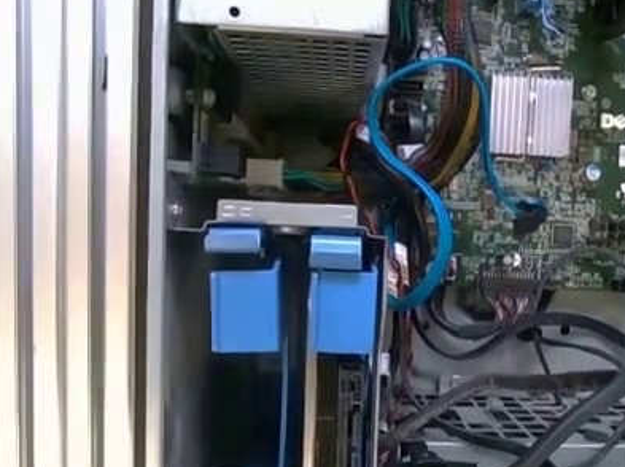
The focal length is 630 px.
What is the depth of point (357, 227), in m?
0.200
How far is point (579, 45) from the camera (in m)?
0.332
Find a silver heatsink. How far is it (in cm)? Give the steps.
Location: (530, 102)
Edges: (531, 72), (531, 156)
Span in pixels = 156 - 72 = 84 px
Real span ≈ 4.4 cm
Depth = focal length × real span / span in pixels = 630 × 4.4 / 84 = 33.0 cm
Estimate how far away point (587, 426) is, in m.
0.295
